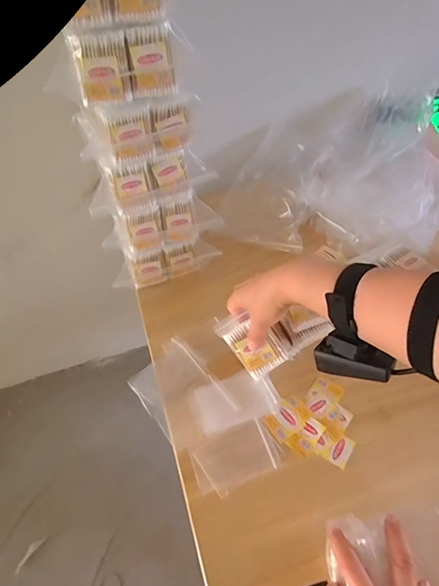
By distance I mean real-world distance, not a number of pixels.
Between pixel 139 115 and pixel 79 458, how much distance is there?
772 mm

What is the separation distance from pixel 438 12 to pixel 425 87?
30.0 cm

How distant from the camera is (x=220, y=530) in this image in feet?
1.458

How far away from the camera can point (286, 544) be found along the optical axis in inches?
17.06

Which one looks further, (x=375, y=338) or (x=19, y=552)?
(x=19, y=552)

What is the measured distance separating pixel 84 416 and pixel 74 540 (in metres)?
0.332

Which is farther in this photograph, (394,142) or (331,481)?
(394,142)

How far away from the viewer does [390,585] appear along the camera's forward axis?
0.334 metres

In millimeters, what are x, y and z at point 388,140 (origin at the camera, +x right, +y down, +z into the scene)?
(322, -290, 749)

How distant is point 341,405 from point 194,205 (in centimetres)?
36.1

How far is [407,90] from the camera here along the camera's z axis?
1.378 meters

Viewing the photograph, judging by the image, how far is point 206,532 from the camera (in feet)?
1.459

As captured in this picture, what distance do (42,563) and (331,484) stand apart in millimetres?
694

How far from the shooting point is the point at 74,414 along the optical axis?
3.641ft

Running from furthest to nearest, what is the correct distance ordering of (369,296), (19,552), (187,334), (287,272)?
(19,552)
(187,334)
(287,272)
(369,296)

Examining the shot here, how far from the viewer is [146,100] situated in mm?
475

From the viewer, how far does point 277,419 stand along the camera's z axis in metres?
0.513

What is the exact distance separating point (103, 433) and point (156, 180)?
2.121 ft

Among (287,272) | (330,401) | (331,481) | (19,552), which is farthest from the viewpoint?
(19,552)

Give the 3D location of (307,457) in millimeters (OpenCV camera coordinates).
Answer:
(109, 204, 487)

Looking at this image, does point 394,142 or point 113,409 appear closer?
point 394,142

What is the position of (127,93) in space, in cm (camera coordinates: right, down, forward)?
(-10.9, -23.5, 46.3)

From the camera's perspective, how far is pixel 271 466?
48.1 cm
